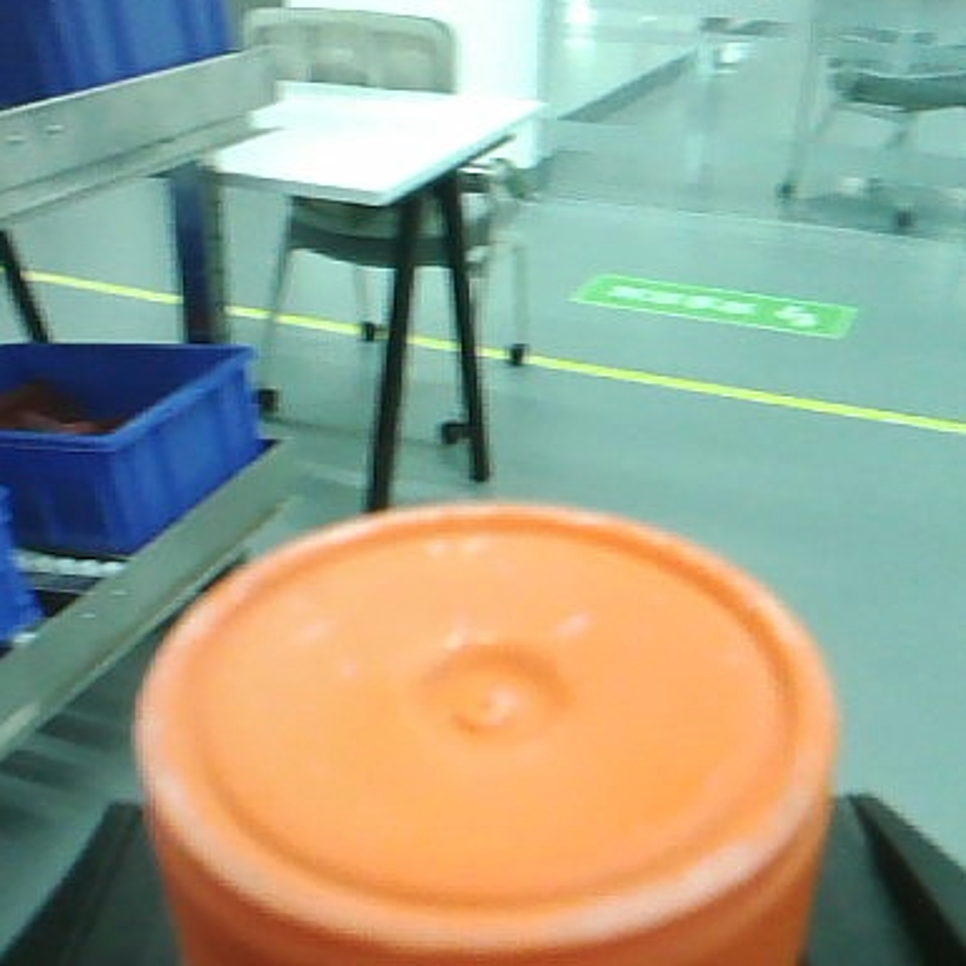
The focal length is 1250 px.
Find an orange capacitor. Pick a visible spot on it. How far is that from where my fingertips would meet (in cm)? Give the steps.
Where the fingertips would meet: pixel (477, 851), depth ~ 12.0 cm
Orange capacitor: pixel (490, 839), depth ~ 7.4 cm
Forward = object depth - fingertip depth = 7.4 - 12.0 = -4.6 cm
Right of the fingertips ~ 0.1 cm
Down from the fingertips ~ -1.2 cm
Straight-line distance = sqrt(forward**2 + right**2 + down**2) = sqrt((-4.6)**2 + 0.1**2 + (-1.2)**2) = 4.8 cm
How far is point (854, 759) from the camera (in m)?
1.821
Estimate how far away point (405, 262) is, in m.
2.071
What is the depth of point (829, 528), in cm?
245.3
